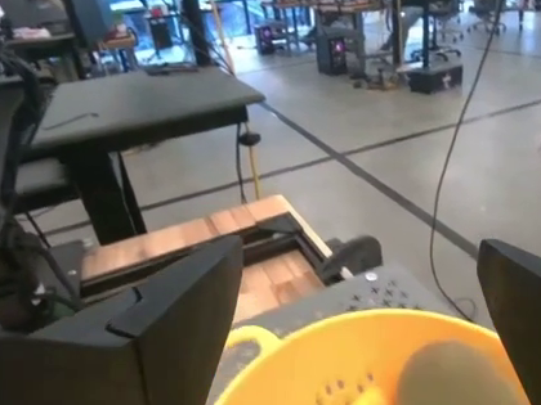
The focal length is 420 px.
Prompt: gripper to the bowl at pixel [370, 359]: go left or go right? Tell me briefly.
Response: My answer: right.

Prompt: With 3 cm more along my pointing direction, would I still be short of the bowl at pixel [370, 359]?
Response: Yes.

Prompt: For the bowl at pixel [370, 359], give the up-or-down offset from the gripper's boresight in the wrist image. [centimeters] Round it. Tell me briefly.
Response: 10 cm down in the wrist view.

